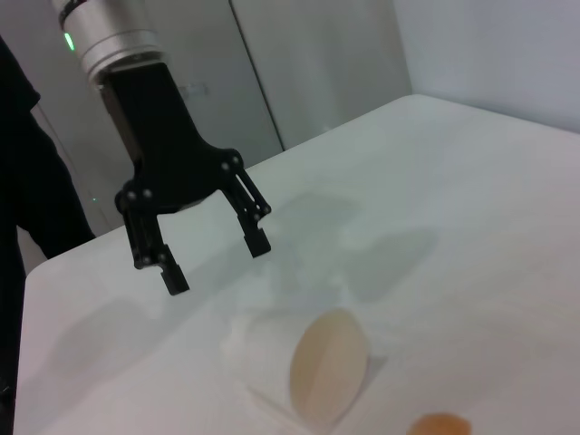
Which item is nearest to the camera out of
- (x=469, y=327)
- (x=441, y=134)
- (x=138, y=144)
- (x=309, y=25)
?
(x=138, y=144)

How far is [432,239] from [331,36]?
80.3 cm

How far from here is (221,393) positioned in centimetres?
41.4

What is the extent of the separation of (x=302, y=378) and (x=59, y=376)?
0.232 metres

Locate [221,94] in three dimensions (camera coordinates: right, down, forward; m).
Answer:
(-0.226, -0.377, 1.666)

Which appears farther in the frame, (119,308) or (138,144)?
(119,308)

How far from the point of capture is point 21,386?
0.495 m

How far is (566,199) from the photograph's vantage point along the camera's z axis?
19.75 inches

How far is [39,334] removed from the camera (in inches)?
22.06

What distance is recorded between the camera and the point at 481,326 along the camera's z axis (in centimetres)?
39.8

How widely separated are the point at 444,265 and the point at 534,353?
0.119 metres

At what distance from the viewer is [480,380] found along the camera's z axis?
1.176ft

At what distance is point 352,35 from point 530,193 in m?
0.697

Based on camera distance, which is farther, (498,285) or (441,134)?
(441,134)

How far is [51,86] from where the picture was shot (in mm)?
1514

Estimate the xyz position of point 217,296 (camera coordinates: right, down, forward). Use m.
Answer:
(-0.075, 0.075, 0.525)

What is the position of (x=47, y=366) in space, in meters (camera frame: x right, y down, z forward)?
(-0.228, 0.136, 0.509)

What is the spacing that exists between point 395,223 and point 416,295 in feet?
0.382

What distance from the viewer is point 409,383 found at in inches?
14.67

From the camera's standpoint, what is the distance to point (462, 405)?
0.346m

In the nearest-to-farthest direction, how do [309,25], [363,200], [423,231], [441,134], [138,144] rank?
1. [138,144]
2. [423,231]
3. [363,200]
4. [441,134]
5. [309,25]

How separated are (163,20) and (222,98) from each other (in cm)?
27.1

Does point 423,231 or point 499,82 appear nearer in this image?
point 423,231
